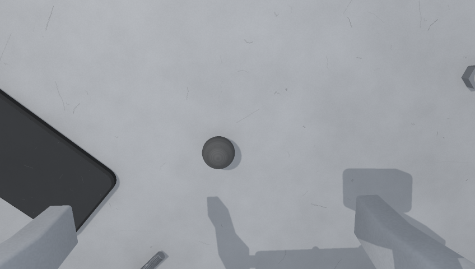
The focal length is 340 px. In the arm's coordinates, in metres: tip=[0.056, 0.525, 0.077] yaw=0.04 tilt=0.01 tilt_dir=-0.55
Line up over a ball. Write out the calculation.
Ball: at (218, 152)
Spot straight below the gripper: (223, 126)
Gap right in the image ≈ -0.004 m
Gap up in the image ≈ -0.013 m
Image right, in the arm's axes = (cos(yaw), sin(yaw)) = (cos(0.04), sin(0.04)) = (0.999, 0.040)
Image up, in the arm's axes = (-sin(yaw), cos(yaw)) = (-0.040, 0.999)
Move = gap right × image right + gap up × image up = -0.004 × (0.999, 0.040) + (-0.013) × (-0.040, 0.999) = (-0.003, -0.013) m
New position = tip + move = (0.056, 0.525) + (-0.003, -0.013) = (0.053, 0.512) m
Length of the move = √((-0.003)² + (-0.013)²) = 0.013 m
Lined up already (within 0.02 m)? 0.013 < 0.02, so yes
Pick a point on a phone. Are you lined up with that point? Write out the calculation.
Phone: at (46, 166)
Spot straight below the gripper: (223, 126)
Gap right in the image ≈ -0.138 m
Gap up in the image ≈ -0.024 m
Image right, in the arm's axes = (cos(yaw), sin(yaw)) = (cos(0.04), sin(0.04)) = (0.999, 0.040)
Image up, in the arm's axes = (-sin(yaw), cos(yaw)) = (-0.040, 0.999)
Move = gap right × image right + gap up × image up = -0.138 × (0.999, 0.040) + (-0.024) × (-0.040, 0.999) = (-0.137, -0.029) m
New position = tip + move = (0.056, 0.525) + (-0.137, -0.029) = (-0.081, 0.496) m
Length of the move = √((-0.137)² + (-0.029)²) = 0.140 m
Lined up (within 0.02 m)? 0.140 ≥ 0.02, so no
